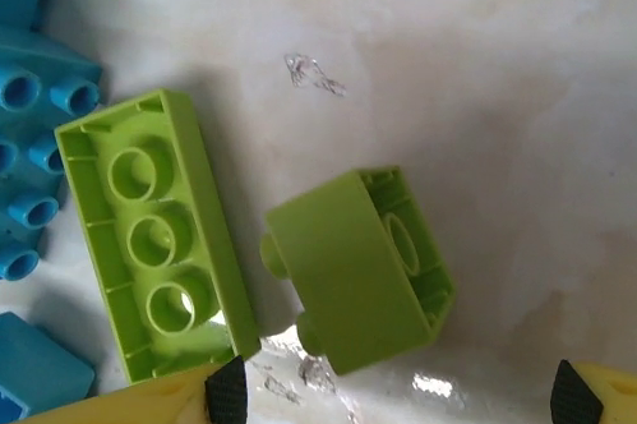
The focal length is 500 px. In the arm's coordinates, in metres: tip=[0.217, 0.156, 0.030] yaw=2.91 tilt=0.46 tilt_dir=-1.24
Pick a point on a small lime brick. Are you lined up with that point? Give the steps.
Small lime brick: pixel (363, 270)
Going straight down, the gripper lands at: (422, 346)
Offset right in the picture: about -0.004 m
Offset up in the picture: about 0.024 m
Picture right, in the arm's axes = (cos(yaw), sin(yaw)) = (cos(2.91), sin(2.91)) = (-0.973, 0.230)
Picture up, in the arm's axes = (-sin(yaw), cos(yaw)) = (-0.230, -0.973)
Move = offset right * picture right + offset up * picture up = -0.004 * (-0.973, 0.230) + 0.024 * (-0.230, -0.973) = (-0.002, -0.024) m
Target = tip + move = (0.217, 0.156) + (-0.002, -0.024) = (0.215, 0.132) m
Length of the move = sqrt((-0.002)^2 + (-0.024)^2) = 0.024 m
Lined up (within 0.02 m)? 0.024 >= 0.02, so no
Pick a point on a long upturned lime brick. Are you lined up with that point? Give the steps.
Long upturned lime brick: pixel (151, 236)
Going straight down, the gripper lands at: (422, 346)
Offset right in the picture: about -0.063 m
Offset up in the picture: about 0.024 m
Picture right, in the arm's axes = (cos(yaw), sin(yaw)) = (cos(2.91), sin(2.91)) = (-0.973, 0.230)
Picture up, in the arm's axes = (-sin(yaw), cos(yaw)) = (-0.230, -0.973)
Move = offset right * picture right + offset up * picture up = -0.063 * (-0.973, 0.230) + 0.024 * (-0.230, -0.973) = (0.056, -0.038) m
Target = tip + move = (0.217, 0.156) + (0.056, -0.038) = (0.273, 0.118) m
Length of the move = sqrt(0.056^2 + (-0.038)^2) = 0.068 m
Lined up (within 0.02 m)? 0.068 >= 0.02, so no
